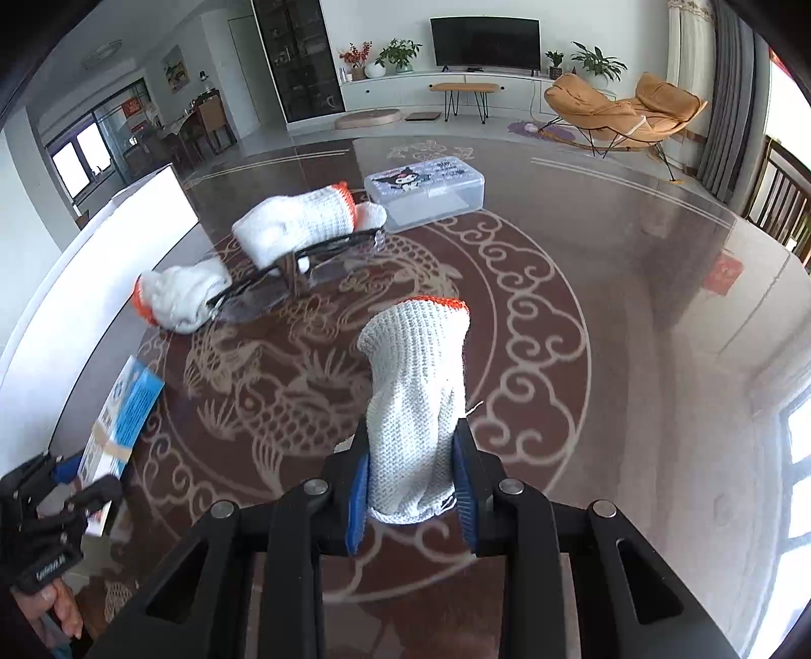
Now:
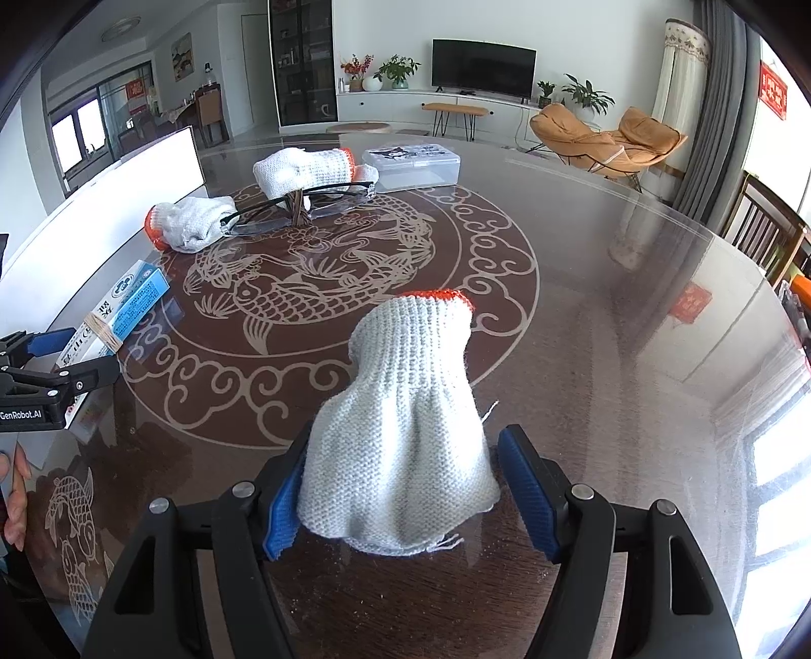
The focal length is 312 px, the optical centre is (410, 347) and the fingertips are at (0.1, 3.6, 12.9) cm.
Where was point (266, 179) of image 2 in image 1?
[249, 246]
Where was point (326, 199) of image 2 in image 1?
[327, 255]
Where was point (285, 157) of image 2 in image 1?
[266, 214]
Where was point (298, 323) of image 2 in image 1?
[310, 454]
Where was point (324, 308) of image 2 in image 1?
[337, 434]
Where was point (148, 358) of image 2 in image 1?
[164, 477]
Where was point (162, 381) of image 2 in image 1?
[184, 509]
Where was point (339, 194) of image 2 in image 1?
[341, 248]
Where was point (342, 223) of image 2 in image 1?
[348, 288]
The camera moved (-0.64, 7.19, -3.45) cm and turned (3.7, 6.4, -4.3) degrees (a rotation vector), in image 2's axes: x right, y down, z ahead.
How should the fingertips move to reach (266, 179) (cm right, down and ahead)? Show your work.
Same point in image 1: (249, 246)
Lens distortion: too large to triangulate
Depth by eye ≈ 21.0 cm
Right of the camera ≈ -11.8 cm
Down from the camera ≈ -13.8 cm
From the fingertips = (right, down, depth) - fingertips = (-11.8, -13.8, 21.0) - (0.1, 3.6, 12.9) = (-11.9, -17.4, 8.1) cm
Is that point where the fingertips would close? no
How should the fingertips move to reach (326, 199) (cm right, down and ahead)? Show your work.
Same point in image 1: (327, 255)
Lens distortion: too large to triangulate
Depth by eye ≈ 23.8 cm
Right of the camera ≈ -7.2 cm
Down from the camera ≈ -12.6 cm
From the fingertips = (right, down, depth) - fingertips = (-7.2, -12.6, 23.8) - (0.1, 3.6, 12.9) = (-7.3, -16.2, 10.9) cm
Is that point where the fingertips would close? no
